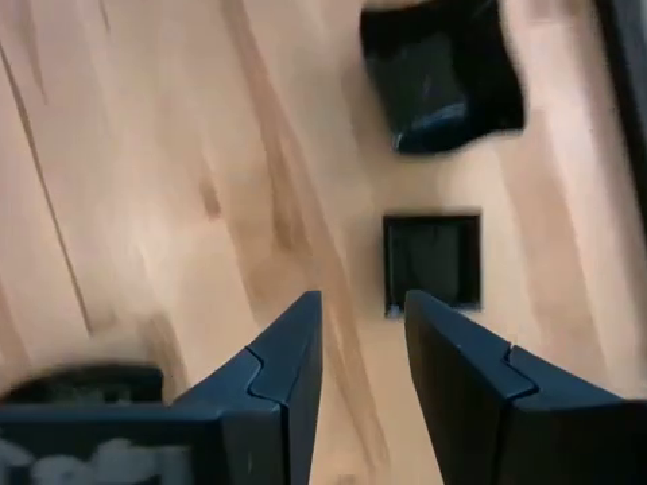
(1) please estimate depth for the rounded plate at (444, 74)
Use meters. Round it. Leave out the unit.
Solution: 0.27
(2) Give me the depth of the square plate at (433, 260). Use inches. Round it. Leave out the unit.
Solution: 10
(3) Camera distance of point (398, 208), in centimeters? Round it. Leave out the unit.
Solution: 27
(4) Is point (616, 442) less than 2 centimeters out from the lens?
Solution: Nope
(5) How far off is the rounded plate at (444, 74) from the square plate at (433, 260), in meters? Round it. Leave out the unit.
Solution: 0.11
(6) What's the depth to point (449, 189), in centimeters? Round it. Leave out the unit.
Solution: 27
